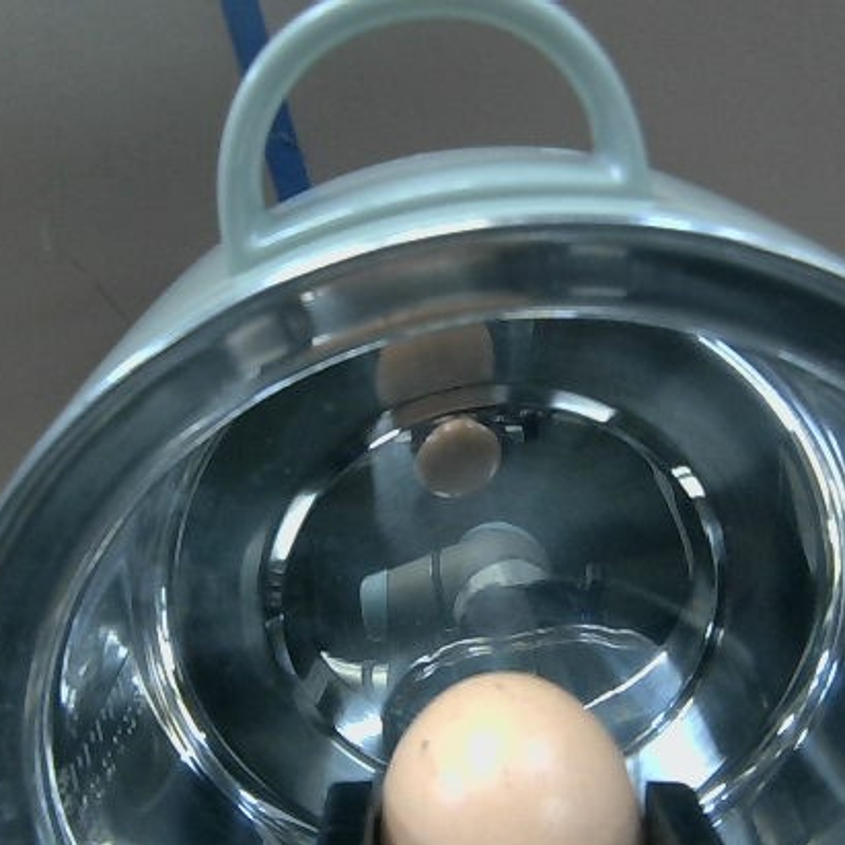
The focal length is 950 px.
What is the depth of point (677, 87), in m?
0.268
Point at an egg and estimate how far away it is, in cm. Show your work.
Position in the image: (508, 813)
Edge pixels: (381, 829), (640, 829)
Size in pixels = 640 − 381 = 259 px
Real size ≈ 3.9 cm
Depth = focal length × real size / size in pixels = 950 × 3.9 / 259 = 14.3 cm
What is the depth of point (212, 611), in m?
0.271
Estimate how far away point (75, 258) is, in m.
0.278
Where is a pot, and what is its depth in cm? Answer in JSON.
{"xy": [541, 412], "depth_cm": 26.0}
